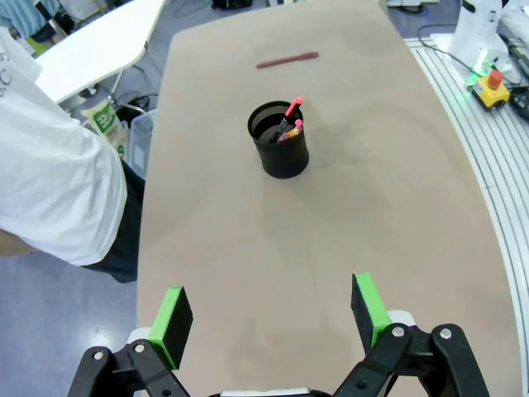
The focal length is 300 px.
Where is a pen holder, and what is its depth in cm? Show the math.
Location: (283, 159)
Edge pixels: (266, 103), (295, 175)
Size in pixels = sqrt((295 - 266)^2 + (175 - 103)^2) = 78 px
Real size: about 12.5 cm
Depth = focal length * real size / size in pixels = 300 * 12.5 / 78 = 48.1 cm
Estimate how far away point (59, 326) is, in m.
1.520
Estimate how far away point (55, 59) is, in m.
1.026
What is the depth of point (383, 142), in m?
0.486
